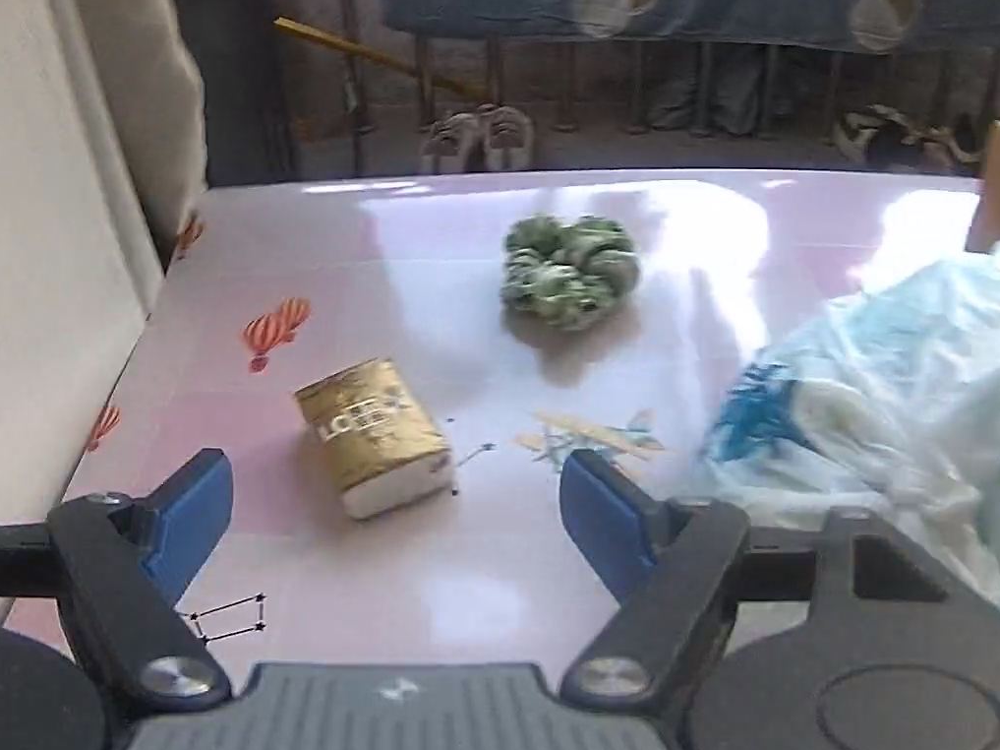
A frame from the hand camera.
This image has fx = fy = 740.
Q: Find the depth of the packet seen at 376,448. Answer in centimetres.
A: 33.4
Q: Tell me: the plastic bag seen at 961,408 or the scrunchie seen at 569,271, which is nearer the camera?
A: plastic bag
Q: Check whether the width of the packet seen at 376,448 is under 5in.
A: Yep.
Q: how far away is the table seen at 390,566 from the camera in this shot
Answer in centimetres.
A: 31.2
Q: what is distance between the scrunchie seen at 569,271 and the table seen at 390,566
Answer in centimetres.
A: 19.7
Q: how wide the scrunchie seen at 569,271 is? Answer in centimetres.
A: 8.0
